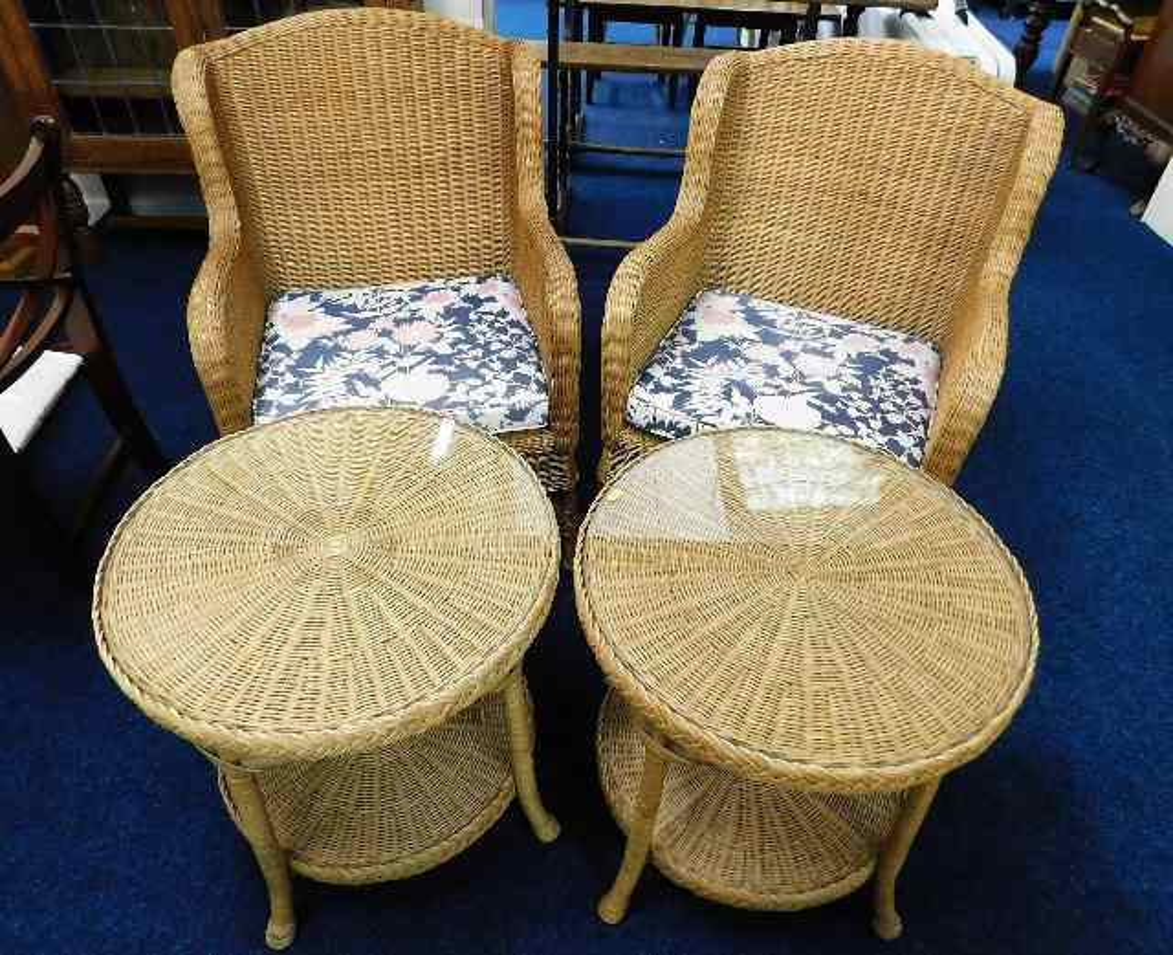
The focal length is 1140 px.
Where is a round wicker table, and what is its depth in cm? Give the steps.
Location: (339, 636)
Opposite edges: (285, 420), (405, 875)
Span in the image = sqrt((405 - 285)^2 + (875 - 420)^2) = 471 px
True span ≈ 61.9 cm
Distance from the camera = focal length * true span / span in the image = 1140 * 61.9 / 471 = 149.8 cm
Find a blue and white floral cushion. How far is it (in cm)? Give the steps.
Location: (789, 374)
Opposite edges: (649, 363), (935, 389)
Span in the image = sqrt((935 - 649)^2 + (389 - 363)^2) = 287 px
True span ≈ 48.0 cm
Distance from the camera = focal length * true span / span in the image = 1140 * 48.0 / 287 = 190.7 cm
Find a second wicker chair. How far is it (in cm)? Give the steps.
Location: (380, 230)
Opposite edges: (259, 28), (556, 493)
Span in the image = sqrt((556 - 259)^2 + (493 - 28)^2) = 552 px
True span ≈ 96.6 cm
Distance from the camera = focal length * true span / span in the image = 1140 * 96.6 / 552 = 199.5 cm
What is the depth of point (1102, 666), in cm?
199.5
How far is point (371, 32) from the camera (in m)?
1.97
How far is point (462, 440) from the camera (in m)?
1.67
